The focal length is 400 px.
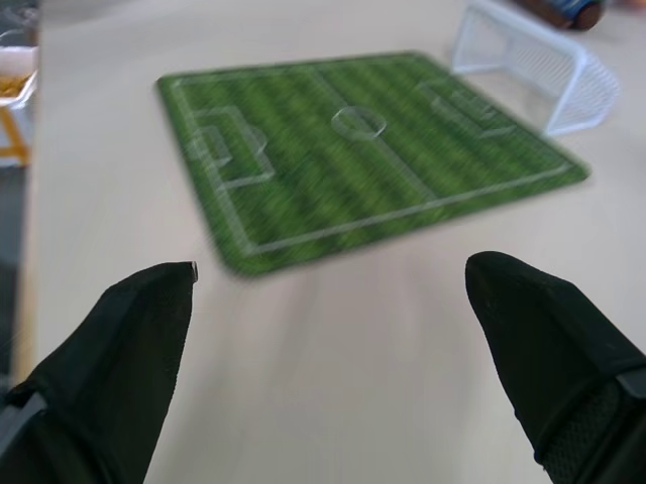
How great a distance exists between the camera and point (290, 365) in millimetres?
142

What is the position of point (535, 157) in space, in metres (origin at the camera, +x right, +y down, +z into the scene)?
(0.137, -0.053, 0.248)

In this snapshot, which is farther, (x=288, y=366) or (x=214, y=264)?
(x=214, y=264)

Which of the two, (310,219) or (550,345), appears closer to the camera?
(550,345)

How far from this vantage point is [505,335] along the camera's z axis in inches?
3.34

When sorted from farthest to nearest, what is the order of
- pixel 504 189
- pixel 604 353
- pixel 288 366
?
pixel 504 189
pixel 288 366
pixel 604 353

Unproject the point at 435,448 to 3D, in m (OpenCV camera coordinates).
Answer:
(0.037, 0.065, 0.124)

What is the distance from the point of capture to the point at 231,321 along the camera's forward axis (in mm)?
153

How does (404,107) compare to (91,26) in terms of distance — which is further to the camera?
(91,26)

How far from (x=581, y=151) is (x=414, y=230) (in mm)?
153

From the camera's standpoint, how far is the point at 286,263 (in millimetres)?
173

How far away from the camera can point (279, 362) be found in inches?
5.60

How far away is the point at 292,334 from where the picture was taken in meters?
0.151

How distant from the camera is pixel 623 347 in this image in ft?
0.201

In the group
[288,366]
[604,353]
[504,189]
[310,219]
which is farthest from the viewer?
[504,189]

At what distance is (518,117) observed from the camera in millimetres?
287

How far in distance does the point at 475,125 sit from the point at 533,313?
8.99 inches

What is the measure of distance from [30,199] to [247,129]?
4.74 inches

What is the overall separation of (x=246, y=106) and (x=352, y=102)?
0.244 ft

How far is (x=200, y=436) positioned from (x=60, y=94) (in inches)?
9.85

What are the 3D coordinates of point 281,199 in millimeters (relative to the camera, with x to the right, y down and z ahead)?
(-19, -22, 203)

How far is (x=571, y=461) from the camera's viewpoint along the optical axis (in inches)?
2.58

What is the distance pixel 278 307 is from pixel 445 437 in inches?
2.94
